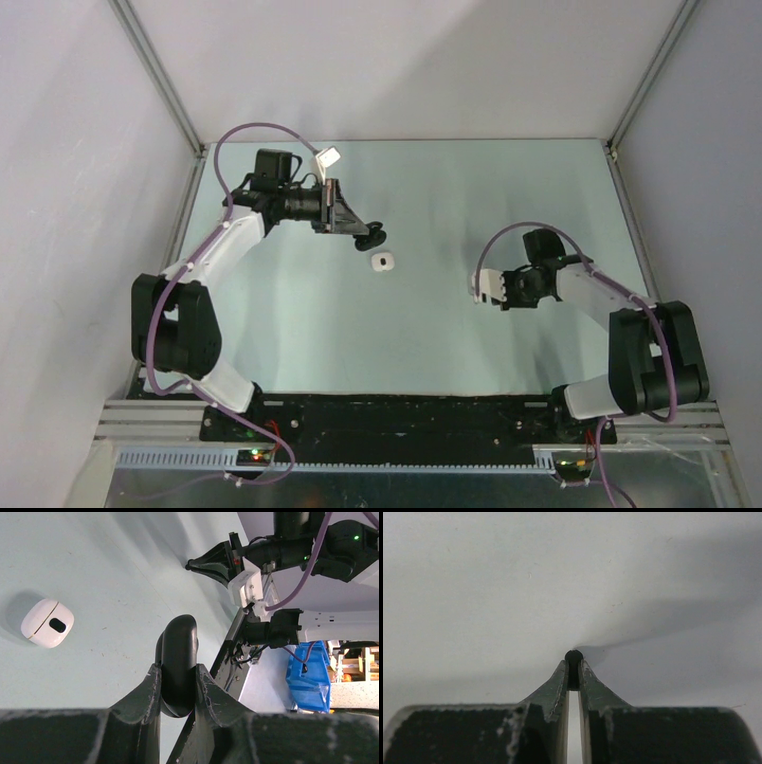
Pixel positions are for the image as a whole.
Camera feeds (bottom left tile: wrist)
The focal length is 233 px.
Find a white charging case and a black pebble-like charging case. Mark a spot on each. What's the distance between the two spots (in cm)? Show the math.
White charging case: pixel (47, 623), depth ≈ 25.5 cm
Black pebble-like charging case: pixel (180, 639), depth ≈ 14.2 cm
Difference in the image plane ≈ 15.1 cm
Depth difference = 25.5 - 14.2 = 11.3 cm
Distance = √(difference in the image plane² + depth difference²) = √(15.1² + 11.3²) = 18.9 cm
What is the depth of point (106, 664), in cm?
33.2
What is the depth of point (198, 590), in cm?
50.8
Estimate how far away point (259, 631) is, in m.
0.61
